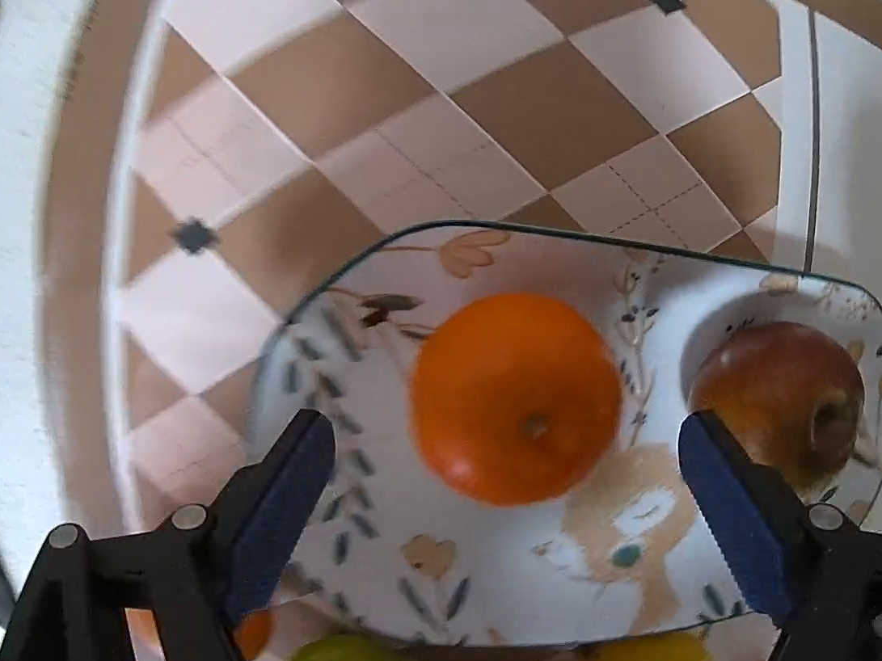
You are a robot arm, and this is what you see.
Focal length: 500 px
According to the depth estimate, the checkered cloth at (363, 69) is 15.9 cm from the camera.
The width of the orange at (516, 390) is 5.7 cm.
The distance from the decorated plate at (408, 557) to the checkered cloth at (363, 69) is 18.0 cm.
